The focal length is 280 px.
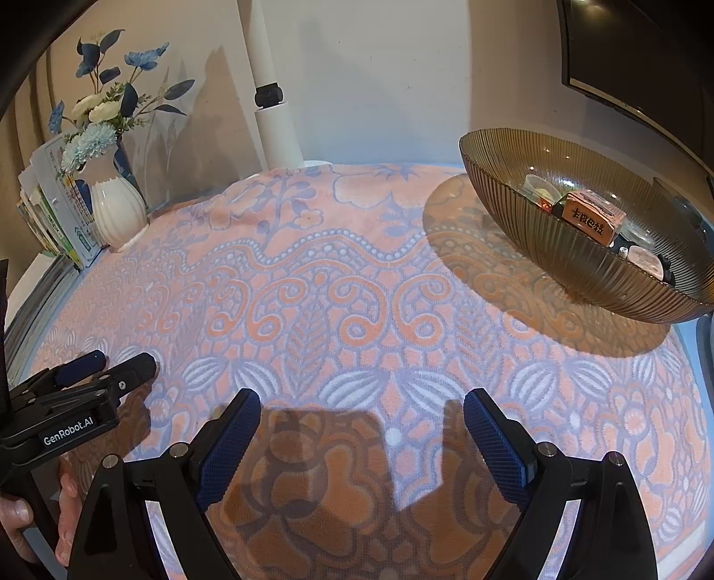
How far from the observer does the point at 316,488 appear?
0.105 m

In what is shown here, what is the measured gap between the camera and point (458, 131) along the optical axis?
30.5 centimetres

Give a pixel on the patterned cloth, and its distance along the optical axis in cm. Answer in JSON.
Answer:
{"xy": [339, 286], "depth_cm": 18.6}

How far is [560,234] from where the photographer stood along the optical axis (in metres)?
0.101

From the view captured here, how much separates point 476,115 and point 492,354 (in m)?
0.342

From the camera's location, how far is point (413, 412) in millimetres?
125

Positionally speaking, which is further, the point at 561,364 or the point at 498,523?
the point at 561,364

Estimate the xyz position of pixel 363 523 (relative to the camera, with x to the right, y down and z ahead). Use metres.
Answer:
(0.001, 0.088, 0.093)

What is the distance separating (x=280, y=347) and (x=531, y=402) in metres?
0.144

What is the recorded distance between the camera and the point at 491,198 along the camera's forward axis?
0.141 m

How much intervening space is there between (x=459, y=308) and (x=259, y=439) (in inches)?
5.33

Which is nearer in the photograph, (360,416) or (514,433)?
(514,433)

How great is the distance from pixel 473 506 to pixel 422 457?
0.111 feet

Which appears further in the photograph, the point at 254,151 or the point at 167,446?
the point at 254,151

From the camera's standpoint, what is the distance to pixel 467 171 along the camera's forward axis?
0.167m

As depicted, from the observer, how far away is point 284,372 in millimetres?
147

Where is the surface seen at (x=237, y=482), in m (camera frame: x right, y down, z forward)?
(-0.060, 0.082, 0.107)

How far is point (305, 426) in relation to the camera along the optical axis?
126 millimetres
